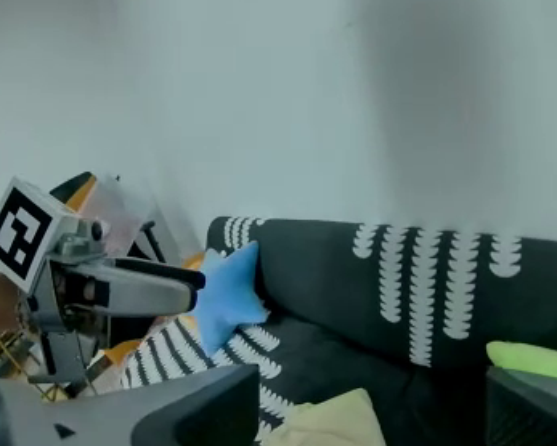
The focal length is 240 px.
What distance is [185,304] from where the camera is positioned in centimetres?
18.9

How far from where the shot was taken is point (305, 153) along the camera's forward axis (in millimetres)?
549

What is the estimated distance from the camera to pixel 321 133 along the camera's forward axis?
0.491 m

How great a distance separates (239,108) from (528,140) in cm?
66.2

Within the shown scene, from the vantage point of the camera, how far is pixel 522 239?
9.29 inches

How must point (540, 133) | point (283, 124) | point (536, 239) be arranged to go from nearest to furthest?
1. point (540, 133)
2. point (536, 239)
3. point (283, 124)

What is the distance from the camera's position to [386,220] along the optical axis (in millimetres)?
448

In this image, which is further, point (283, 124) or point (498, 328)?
point (283, 124)

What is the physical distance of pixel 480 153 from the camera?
266 mm

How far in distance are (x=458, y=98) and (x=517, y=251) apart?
24.4 cm

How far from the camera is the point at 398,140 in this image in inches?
14.39

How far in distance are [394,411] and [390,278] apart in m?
0.258

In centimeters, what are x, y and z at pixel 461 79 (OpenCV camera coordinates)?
(23.4, -21.3, 25.0)

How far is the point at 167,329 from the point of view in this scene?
0.906m

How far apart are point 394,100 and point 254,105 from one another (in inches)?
14.87

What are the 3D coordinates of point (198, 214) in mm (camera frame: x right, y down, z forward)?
(-417, -48, 1313)

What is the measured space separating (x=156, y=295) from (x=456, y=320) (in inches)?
16.11

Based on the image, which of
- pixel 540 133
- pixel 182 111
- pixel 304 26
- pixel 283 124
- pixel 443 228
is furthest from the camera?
pixel 182 111

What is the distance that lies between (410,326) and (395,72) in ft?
1.473

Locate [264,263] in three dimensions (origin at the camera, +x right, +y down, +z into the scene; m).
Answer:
(-0.046, 0.123, 0.750)

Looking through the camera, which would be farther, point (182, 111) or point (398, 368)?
point (182, 111)

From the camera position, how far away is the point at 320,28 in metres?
0.390
